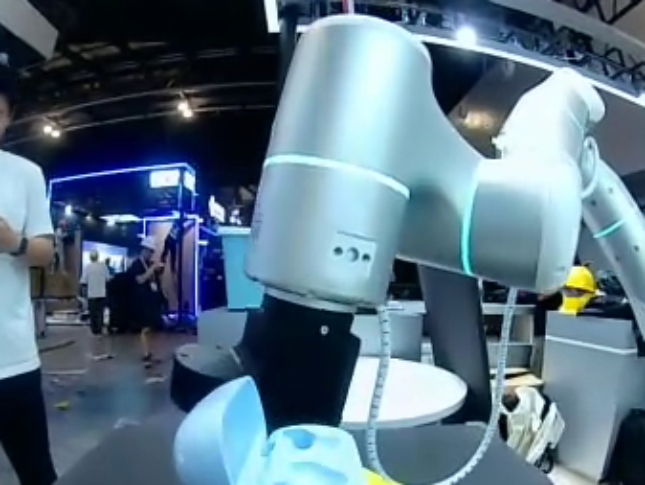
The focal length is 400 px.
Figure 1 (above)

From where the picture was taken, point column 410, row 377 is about 1.14m away.
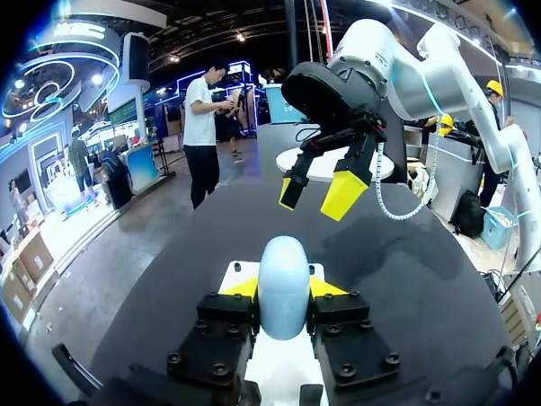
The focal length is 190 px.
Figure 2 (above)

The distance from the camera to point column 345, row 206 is 0.14m.
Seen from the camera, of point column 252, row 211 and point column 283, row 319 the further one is point column 252, row 211.
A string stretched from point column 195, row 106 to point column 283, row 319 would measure 1.59m.
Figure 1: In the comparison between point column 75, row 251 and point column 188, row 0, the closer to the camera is point column 188, row 0.
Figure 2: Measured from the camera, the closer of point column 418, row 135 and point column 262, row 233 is point column 262, row 233.
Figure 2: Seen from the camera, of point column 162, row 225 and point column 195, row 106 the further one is point column 162, row 225.
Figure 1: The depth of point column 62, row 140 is 5.91m.
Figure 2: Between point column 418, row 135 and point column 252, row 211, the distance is 2.57m.
